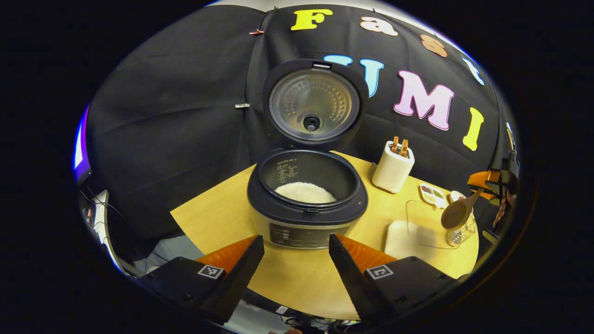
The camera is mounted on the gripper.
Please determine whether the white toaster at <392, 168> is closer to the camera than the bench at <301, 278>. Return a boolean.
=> False
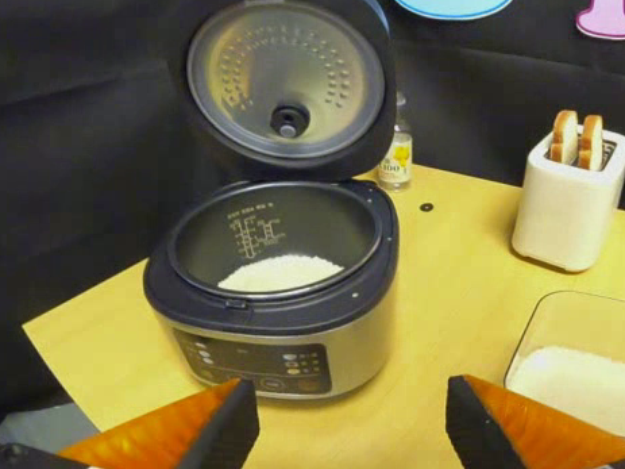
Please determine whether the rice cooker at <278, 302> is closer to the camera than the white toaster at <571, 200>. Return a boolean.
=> True
